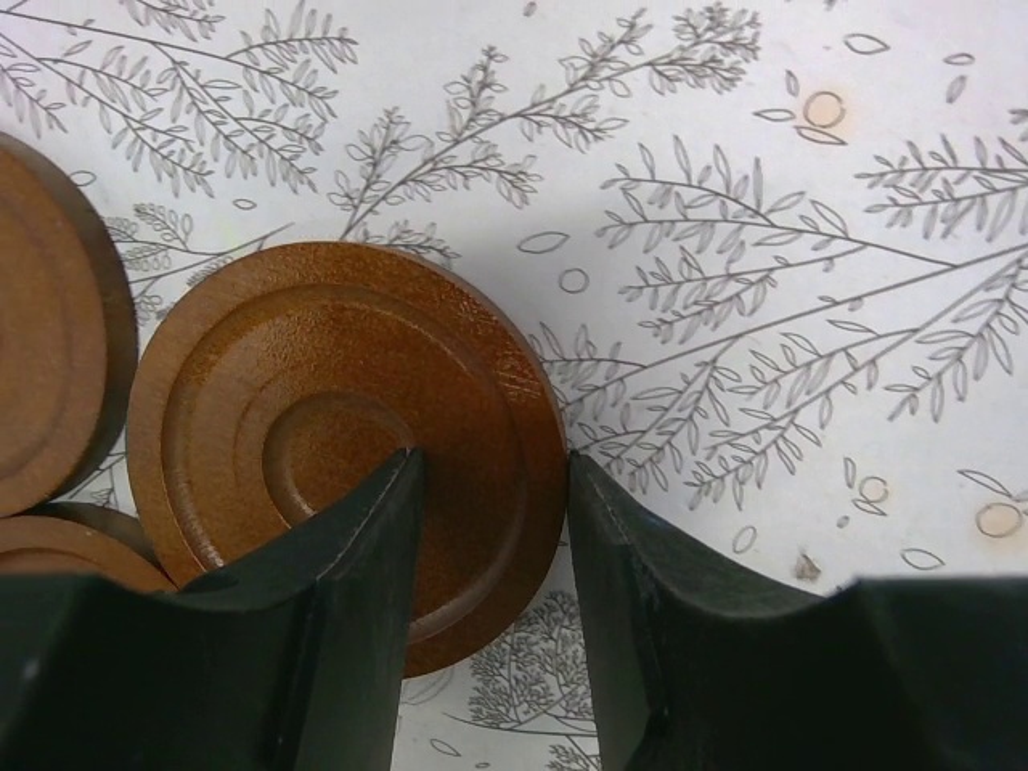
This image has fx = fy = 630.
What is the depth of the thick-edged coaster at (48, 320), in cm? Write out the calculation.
Real size ≈ 8.4 cm
Edge pixels: (69, 179), (69, 490)
Apparent size = 490 - 179 = 311 px
Depth = focal length × real size / apparent size = 630 × 8.4 / 311 = 17.0 cm
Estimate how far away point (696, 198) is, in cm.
13.7
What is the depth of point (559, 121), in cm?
13.9
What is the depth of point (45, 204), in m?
0.154
